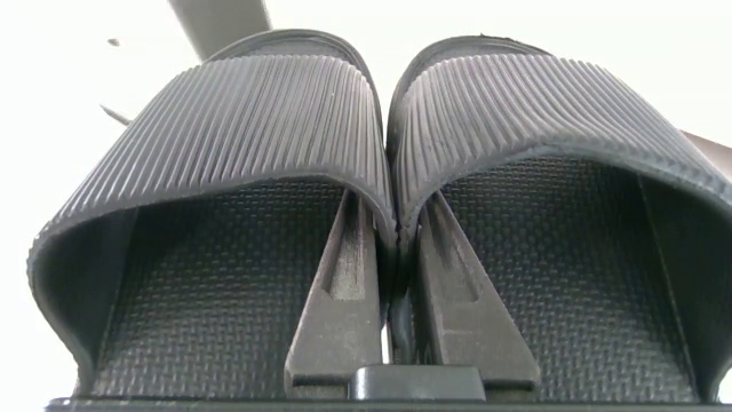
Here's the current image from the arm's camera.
The segment joining the surface at (378, 44) and the surface at (399, 57) has a length of 2.2 cm.
Looking through the camera, the surface at (399, 57) is about 29.4 cm away.
Seen from the camera, the surface at (378, 44) lies at a depth of 29.8 cm.
